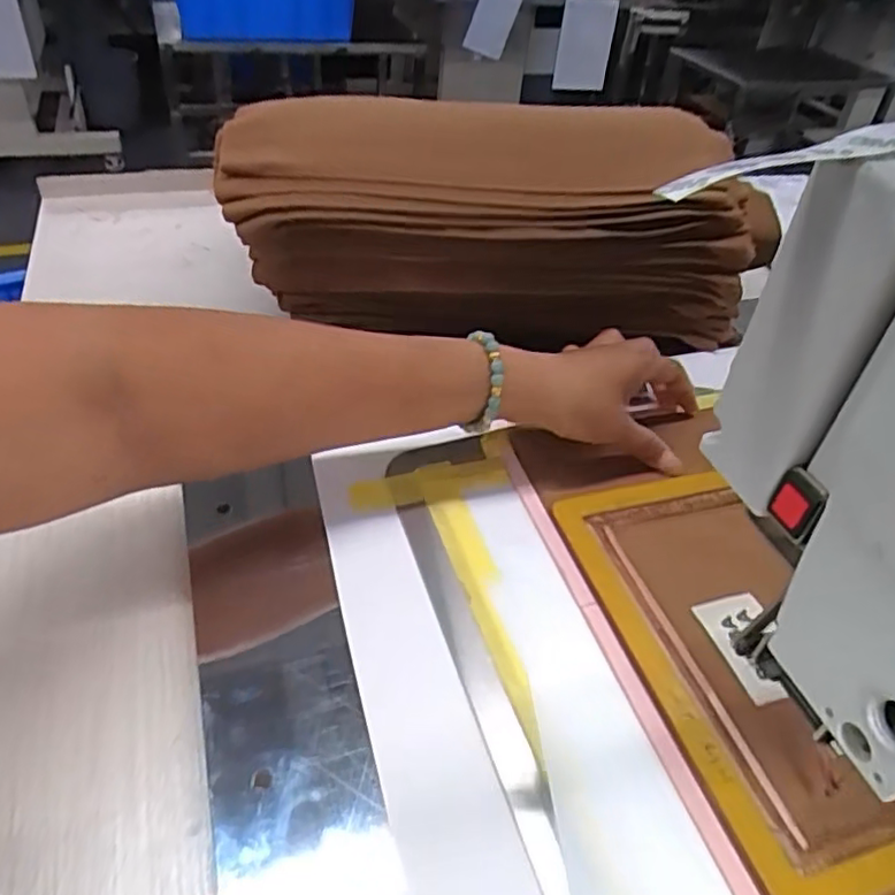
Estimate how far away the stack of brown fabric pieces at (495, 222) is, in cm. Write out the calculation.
Edge pixels: (223, 212), (782, 233)
Actual span ≈ 44.4 cm
Span in pixels = √((782 - 223)² + (233 - 212)²) = 559 px
Focal length ≈ 720 px
Distance = focal length × actual span / span in pixels = 720 × 44.4 / 559 = 57.2 cm
